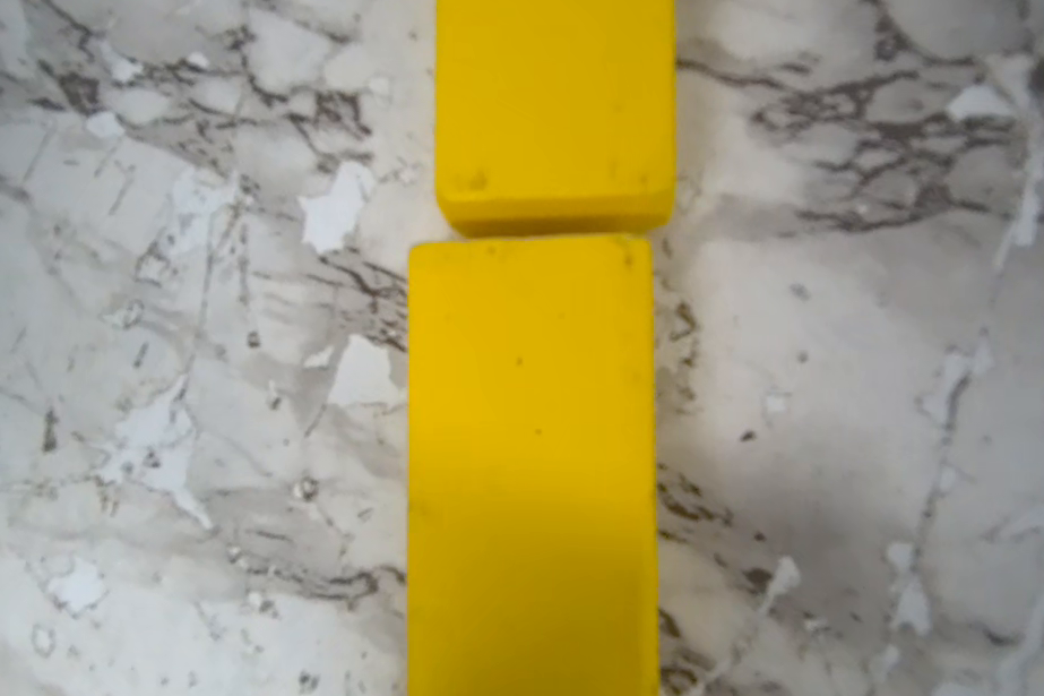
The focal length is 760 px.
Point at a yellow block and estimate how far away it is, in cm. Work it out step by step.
Position in the image: (532, 333)
Opposite edges: (409, 661), (657, 660)
Apparent size = √((657 - 409)² + (661 - 660)²) = 248 px
Real size ≈ 2.8 cm
Distance from the camera = focal length · real size / apparent size = 760 · 2.8 / 248 = 8.6 cm
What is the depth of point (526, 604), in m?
0.085
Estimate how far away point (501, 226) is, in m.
0.095
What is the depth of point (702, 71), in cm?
10.4
